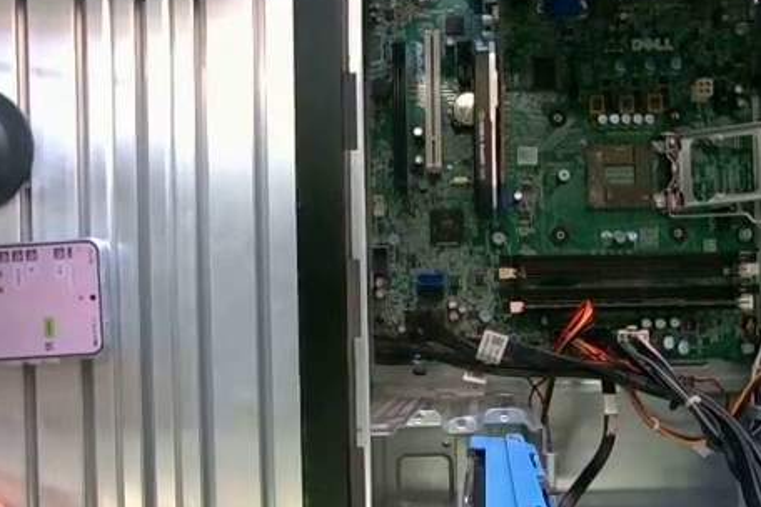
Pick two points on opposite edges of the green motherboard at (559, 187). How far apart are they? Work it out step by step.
True size ≈ 19.7 cm
Endpoints: (556, 329), (564, 19)
Size in the image = sqrt((564 - 556)^2 + (329 - 19)^2) = 310 px
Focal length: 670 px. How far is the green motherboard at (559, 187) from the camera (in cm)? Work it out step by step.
Distance = focal length * true size / size in the image = 670 * 19.7 / 310 = 42.6 cm
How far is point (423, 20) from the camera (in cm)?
42.0
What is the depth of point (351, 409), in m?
0.265
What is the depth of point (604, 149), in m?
0.417
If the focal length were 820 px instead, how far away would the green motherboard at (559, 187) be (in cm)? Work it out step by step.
Distance = focal length * true size / size in the image = 820 * 19.7 / 310 = 52.1 cm
